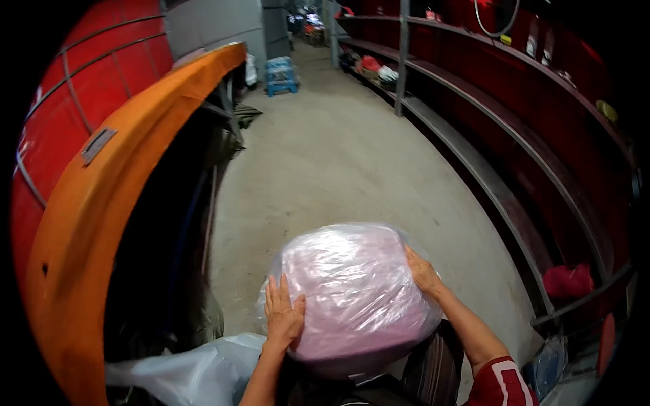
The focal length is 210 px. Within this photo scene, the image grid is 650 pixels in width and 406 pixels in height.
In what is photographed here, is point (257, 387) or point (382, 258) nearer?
point (257, 387)

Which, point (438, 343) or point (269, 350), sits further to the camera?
point (438, 343)

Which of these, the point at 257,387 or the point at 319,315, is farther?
the point at 319,315

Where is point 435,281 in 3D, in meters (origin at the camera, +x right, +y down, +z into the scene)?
(0.229, 0.134, 0.388)

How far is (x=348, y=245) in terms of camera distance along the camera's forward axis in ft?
1.414

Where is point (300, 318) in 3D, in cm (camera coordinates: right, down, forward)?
(-5.3, 19.1, 36.3)

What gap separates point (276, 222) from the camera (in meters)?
1.137

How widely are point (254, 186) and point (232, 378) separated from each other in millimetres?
1138

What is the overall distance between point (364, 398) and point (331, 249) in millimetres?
373

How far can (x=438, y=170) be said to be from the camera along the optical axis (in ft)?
4.290

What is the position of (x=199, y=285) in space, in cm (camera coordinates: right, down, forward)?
(-63.7, 33.2, 84.6)

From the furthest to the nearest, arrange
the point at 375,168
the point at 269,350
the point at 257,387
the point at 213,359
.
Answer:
the point at 375,168
the point at 213,359
the point at 269,350
the point at 257,387

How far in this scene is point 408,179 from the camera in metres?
1.278

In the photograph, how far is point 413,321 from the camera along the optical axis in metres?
0.355

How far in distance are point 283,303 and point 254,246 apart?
0.734m

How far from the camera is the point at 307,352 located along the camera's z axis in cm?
34.1

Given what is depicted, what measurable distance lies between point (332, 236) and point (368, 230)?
0.087 m

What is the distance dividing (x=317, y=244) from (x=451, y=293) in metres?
0.309

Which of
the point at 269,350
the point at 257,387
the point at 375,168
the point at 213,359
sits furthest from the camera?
the point at 375,168

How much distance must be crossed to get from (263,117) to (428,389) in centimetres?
229.6

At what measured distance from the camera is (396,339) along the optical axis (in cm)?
34.1

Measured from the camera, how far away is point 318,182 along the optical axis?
126.4 centimetres

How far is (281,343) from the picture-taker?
1.063 feet
